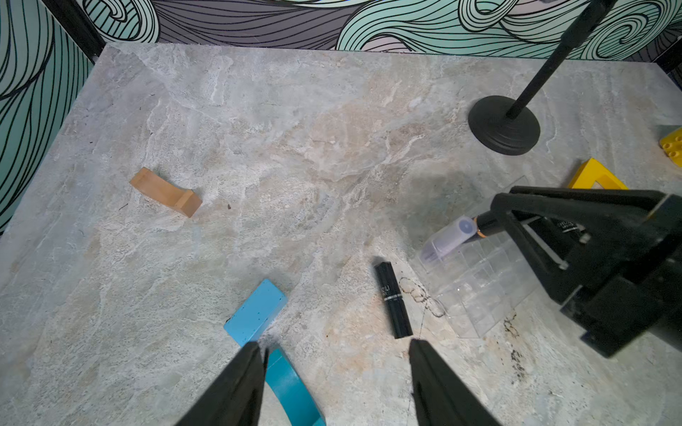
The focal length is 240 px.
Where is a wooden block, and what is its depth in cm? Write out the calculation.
Position in the image: (166, 191)
Edges: (134, 176), (198, 208)
Size in the image = √((198 - 134)² + (208 - 176)²) = 72 px
Real size ≈ 8.5 cm
Depth = focal length · real size / size in the image = 240 · 8.5 / 72 = 28.3 cm
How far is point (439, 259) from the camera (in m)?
0.269
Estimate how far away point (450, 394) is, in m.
0.065
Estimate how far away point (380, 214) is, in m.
0.320
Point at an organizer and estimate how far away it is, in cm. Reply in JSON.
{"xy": [480, 291], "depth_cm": 28.6}
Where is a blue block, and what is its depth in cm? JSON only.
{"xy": [256, 314], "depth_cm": 23.3}
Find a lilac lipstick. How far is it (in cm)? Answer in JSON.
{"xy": [448, 239], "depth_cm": 24.1}
